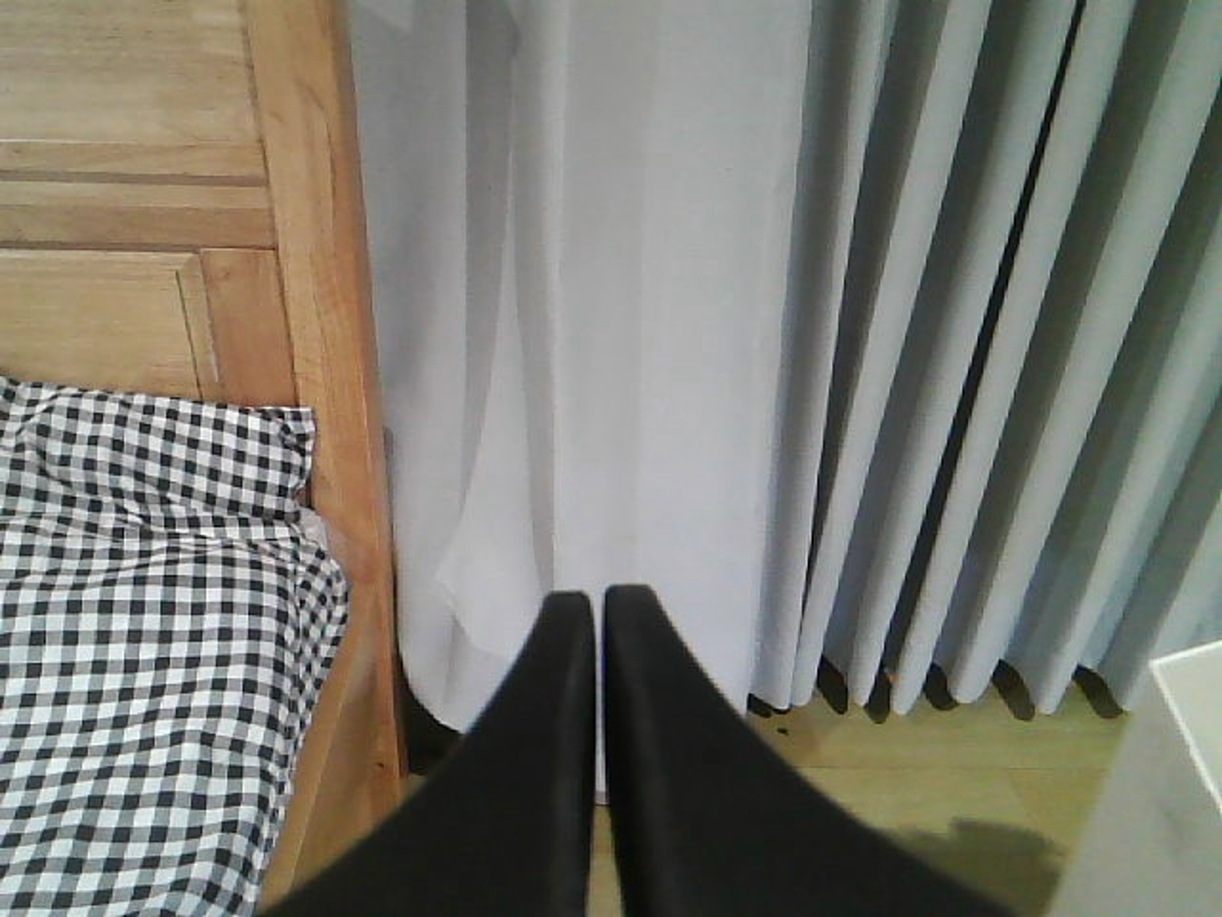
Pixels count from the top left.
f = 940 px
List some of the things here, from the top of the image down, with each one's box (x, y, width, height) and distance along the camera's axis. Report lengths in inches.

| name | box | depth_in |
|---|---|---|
| wooden bed frame | [0, 0, 405, 906] | 29.9 |
| white curtain | [351, 0, 871, 728] | 40.9 |
| black white checkered bedding | [0, 376, 346, 539] | 26.5 |

